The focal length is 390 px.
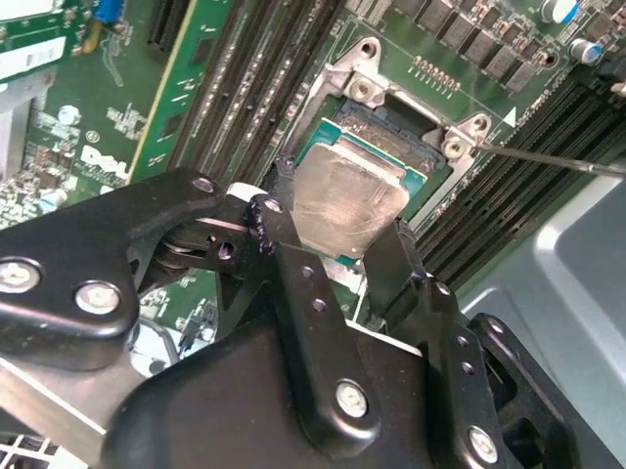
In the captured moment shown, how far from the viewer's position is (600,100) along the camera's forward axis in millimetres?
148

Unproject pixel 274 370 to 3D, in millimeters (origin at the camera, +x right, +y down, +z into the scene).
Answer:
(-6, 24, 67)

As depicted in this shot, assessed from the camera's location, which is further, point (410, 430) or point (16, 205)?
point (16, 205)

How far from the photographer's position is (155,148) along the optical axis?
143 mm

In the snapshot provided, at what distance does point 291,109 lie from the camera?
156 mm

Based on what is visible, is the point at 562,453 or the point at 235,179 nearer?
the point at 562,453

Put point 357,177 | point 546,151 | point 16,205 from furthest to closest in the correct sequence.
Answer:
point 16,205 → point 546,151 → point 357,177

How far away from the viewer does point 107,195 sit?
0.082 meters

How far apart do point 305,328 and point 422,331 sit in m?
0.043

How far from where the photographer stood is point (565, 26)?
0.453ft

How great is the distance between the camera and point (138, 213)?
82 mm

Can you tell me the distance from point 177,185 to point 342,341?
0.057 m

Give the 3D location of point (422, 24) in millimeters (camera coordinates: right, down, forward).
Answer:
(39, -74, 137)

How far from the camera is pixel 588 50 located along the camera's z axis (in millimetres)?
136

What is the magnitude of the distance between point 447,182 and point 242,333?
131mm

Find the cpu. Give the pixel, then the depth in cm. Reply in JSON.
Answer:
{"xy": [347, 195], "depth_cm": 14.2}

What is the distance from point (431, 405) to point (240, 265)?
0.194 feet

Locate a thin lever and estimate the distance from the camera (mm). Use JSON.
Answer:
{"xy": [548, 159], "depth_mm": 127}

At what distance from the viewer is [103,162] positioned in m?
0.172
